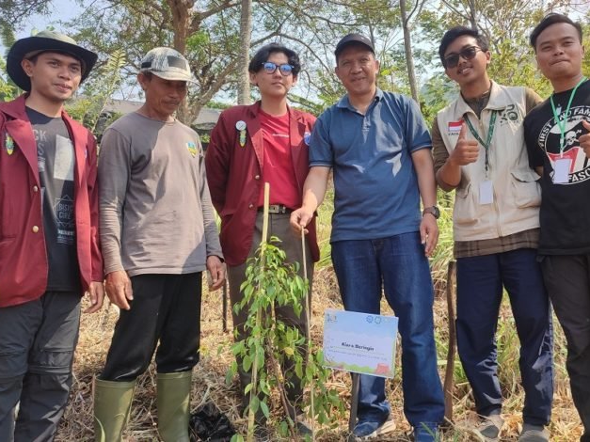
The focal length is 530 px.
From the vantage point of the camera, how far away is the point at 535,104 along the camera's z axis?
9.29ft

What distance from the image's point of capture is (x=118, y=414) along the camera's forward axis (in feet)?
8.93

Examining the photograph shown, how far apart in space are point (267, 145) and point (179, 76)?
2.13ft

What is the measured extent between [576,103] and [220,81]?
1337 cm

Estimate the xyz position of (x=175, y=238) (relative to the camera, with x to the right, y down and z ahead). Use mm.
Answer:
(-624, 91, 2779)

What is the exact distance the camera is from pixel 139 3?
42.0 ft

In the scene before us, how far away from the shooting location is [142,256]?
107 inches

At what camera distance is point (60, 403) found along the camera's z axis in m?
2.51

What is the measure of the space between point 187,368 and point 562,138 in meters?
2.29

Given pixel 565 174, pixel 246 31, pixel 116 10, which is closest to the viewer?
pixel 565 174

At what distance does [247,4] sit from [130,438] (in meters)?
6.94

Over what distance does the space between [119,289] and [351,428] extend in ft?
4.48

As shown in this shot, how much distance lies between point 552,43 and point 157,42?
12492 mm

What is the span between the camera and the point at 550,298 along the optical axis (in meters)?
2.62

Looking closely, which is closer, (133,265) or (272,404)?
(133,265)

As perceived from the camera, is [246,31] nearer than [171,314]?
No

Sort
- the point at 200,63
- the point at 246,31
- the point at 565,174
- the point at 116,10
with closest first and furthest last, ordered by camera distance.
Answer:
the point at 565,174
the point at 246,31
the point at 116,10
the point at 200,63

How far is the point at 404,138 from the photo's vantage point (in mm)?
2938

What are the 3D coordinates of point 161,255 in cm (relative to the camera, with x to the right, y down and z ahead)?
(-68, 18, 273)

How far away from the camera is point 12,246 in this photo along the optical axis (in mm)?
2348

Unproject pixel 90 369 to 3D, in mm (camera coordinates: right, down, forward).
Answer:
(-1383, 1006, 3626)

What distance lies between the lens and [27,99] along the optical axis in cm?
258

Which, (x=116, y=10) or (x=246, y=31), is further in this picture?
(x=116, y=10)
